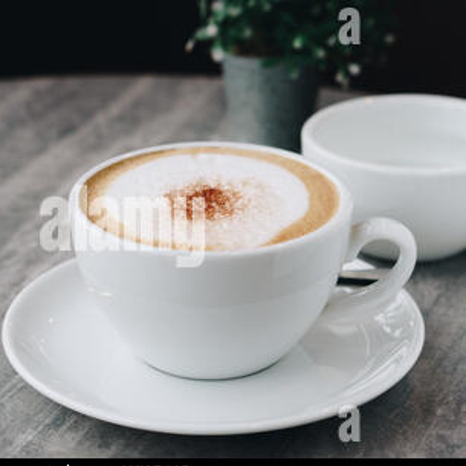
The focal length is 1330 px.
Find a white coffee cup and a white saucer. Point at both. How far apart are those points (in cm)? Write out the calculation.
White coffee cup: pixel (229, 286), depth ≈ 48.1 cm
White saucer: pixel (202, 407), depth ≈ 49.6 cm
Gap in the image plane ≈ 4.6 cm
Depth gap = 49.6 - 48.1 = 1.5 cm
Distance = √(gap in the image plane² + depth gap²) = √(4.6² + 1.5²) = 4.8 cm
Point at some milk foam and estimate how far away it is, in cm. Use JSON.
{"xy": [211, 171], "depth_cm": 53.9}
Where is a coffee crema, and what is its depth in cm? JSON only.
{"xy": [208, 199], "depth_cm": 50.8}
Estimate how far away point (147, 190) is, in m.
0.523
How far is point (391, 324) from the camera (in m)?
0.543
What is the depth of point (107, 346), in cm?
53.8
